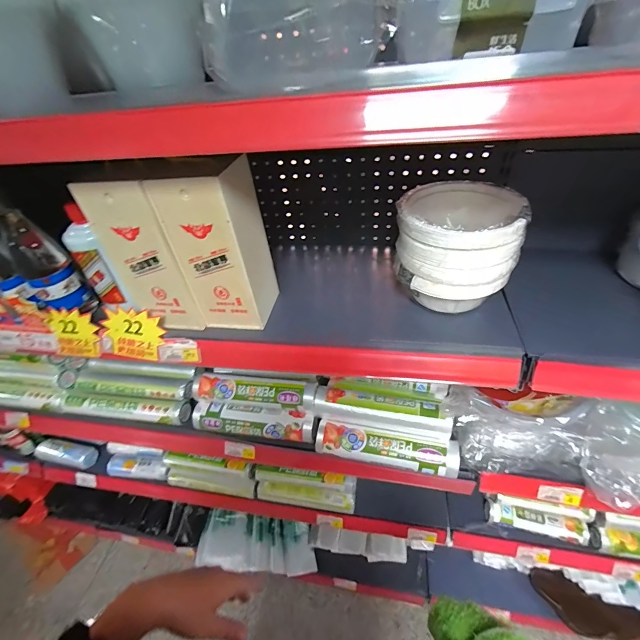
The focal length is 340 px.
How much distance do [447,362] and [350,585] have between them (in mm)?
987

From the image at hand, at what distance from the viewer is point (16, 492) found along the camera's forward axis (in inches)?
49.82

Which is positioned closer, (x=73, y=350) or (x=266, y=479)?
(x=73, y=350)

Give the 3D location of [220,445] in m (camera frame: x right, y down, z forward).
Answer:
(-0.207, 0.261, 0.702)

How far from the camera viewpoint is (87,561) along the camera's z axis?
49.40 inches

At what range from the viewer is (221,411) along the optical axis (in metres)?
0.69

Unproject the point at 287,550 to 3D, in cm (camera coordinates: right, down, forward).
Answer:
(-10.1, 72.7, 106.2)

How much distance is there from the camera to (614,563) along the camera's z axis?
73.0 cm

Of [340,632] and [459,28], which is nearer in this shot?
[459,28]

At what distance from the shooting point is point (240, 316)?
0.51 metres

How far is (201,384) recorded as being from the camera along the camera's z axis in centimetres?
67.5

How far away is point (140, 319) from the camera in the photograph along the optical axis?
20.36 inches

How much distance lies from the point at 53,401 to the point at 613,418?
42.89 inches

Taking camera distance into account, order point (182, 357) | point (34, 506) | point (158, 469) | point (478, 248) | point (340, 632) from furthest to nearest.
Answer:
point (34, 506) → point (340, 632) → point (158, 469) → point (182, 357) → point (478, 248)

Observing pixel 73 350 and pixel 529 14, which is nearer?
pixel 529 14

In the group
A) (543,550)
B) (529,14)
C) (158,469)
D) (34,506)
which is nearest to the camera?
(529,14)

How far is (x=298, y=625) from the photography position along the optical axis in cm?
105.6

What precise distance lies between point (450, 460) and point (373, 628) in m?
0.84

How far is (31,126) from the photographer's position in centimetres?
34.4

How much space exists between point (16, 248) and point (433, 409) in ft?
2.47

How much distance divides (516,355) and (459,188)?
0.24 meters

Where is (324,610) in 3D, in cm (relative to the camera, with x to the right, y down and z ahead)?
(1.3, 92.7, 107.5)

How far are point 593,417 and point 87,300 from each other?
2.834 ft
